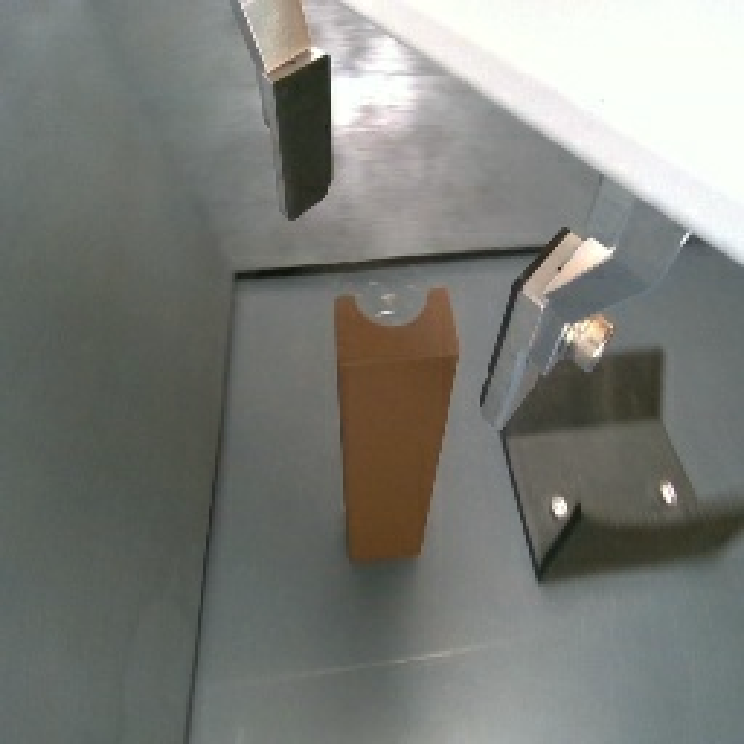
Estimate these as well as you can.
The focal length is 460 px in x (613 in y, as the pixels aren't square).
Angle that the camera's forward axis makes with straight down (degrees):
38 degrees
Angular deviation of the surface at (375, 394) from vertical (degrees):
0 degrees
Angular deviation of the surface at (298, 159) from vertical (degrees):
3 degrees
